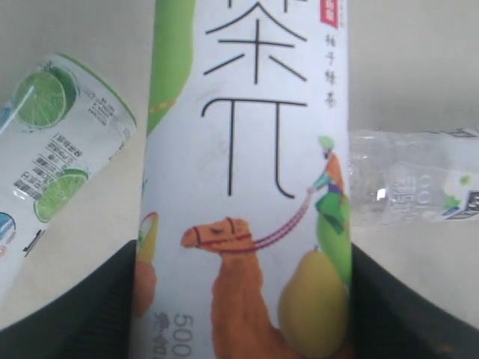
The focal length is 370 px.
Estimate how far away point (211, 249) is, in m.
0.08
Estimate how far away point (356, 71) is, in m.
0.33
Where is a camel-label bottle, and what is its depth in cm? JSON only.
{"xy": [243, 276], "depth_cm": 8.3}
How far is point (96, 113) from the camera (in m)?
0.22
